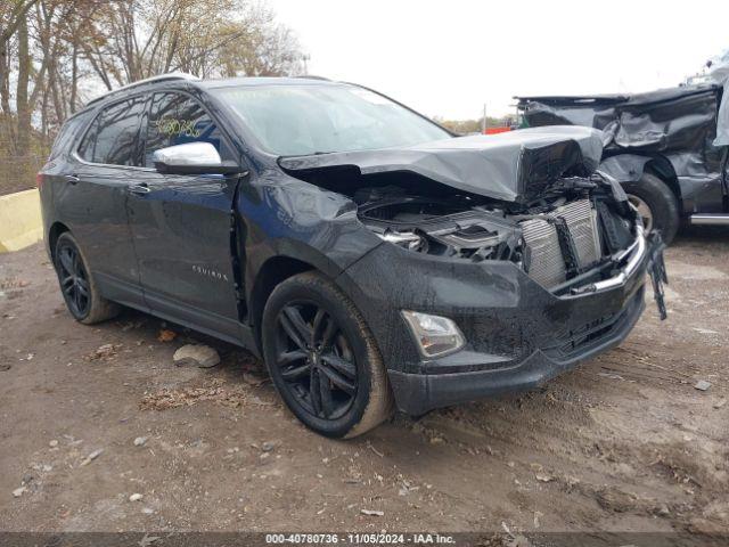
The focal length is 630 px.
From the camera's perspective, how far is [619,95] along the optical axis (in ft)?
23.7

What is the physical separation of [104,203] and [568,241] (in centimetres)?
323

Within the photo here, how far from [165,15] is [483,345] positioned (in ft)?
81.2

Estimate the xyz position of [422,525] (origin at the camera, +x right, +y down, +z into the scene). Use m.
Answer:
(0.23, 1.01, 2.54)

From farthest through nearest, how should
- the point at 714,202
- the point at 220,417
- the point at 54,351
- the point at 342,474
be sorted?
1. the point at 714,202
2. the point at 54,351
3. the point at 220,417
4. the point at 342,474

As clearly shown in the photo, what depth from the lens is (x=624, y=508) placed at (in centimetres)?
257

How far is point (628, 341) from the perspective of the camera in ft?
14.3

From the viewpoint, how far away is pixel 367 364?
282 centimetres

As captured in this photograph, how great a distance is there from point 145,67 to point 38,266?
21236 mm

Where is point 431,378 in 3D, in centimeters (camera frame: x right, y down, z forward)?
(28, 44, 265)

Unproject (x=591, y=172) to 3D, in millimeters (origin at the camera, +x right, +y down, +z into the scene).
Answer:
(1345, -597, 3742)

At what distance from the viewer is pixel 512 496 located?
2701 mm

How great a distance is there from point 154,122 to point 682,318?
4.08m

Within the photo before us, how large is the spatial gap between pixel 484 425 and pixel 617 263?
109 cm

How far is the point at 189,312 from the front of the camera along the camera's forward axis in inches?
155

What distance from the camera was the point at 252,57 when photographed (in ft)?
113

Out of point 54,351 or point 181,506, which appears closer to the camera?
point 181,506

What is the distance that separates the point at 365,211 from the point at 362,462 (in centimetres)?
119

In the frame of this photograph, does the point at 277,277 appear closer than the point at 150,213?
Yes

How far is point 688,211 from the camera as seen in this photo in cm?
677

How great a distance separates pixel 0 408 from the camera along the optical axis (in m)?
3.95

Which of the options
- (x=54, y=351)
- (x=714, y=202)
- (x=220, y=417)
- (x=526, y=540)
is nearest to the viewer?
(x=526, y=540)

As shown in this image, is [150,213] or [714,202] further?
[714,202]
